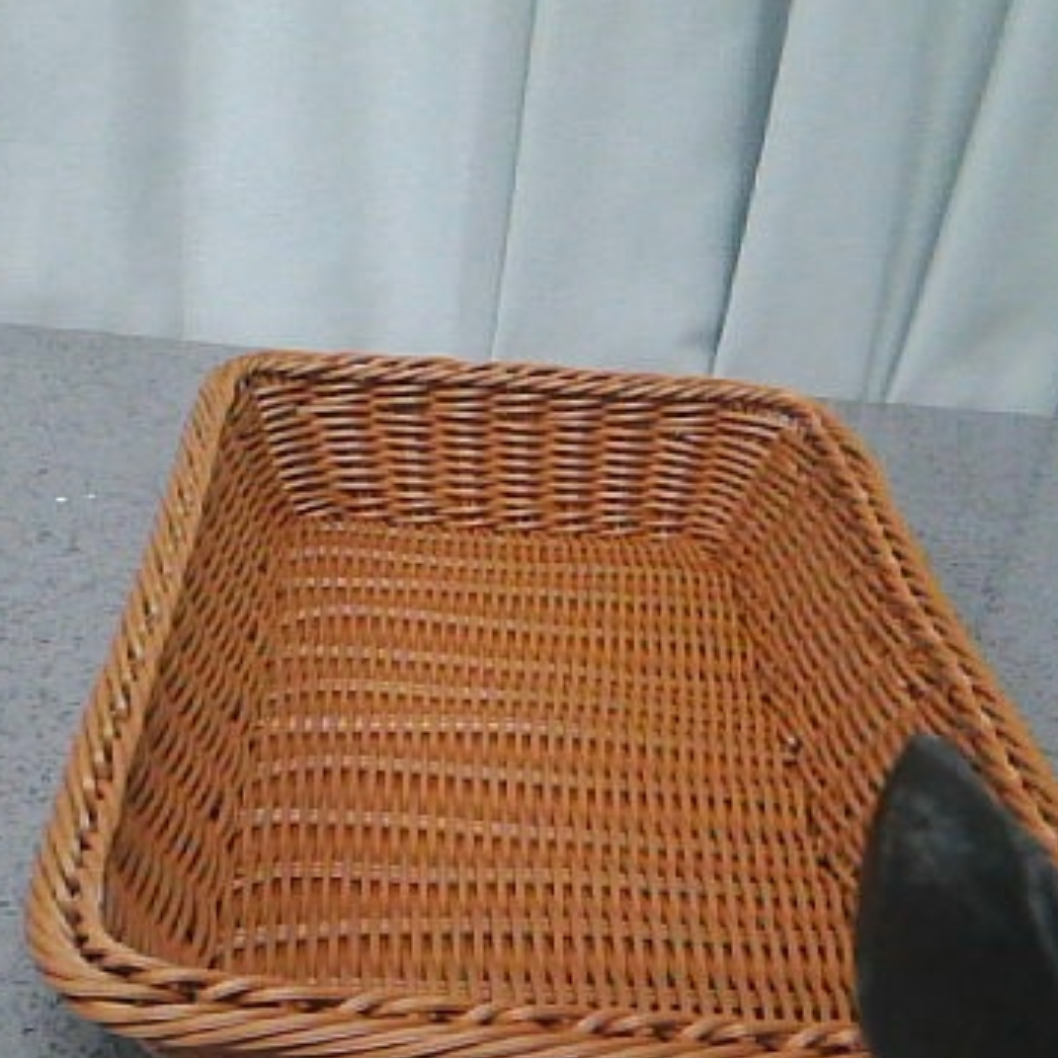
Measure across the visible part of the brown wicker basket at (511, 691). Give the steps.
Real size ≈ 24.0 cm
Opposite edges: (82, 735), (1039, 757)
Size in the image = √((1039 − 82)² + (757 − 735)²) = 957 px
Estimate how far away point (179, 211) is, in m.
0.71
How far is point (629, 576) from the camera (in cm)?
54.7
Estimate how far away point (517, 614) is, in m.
0.52
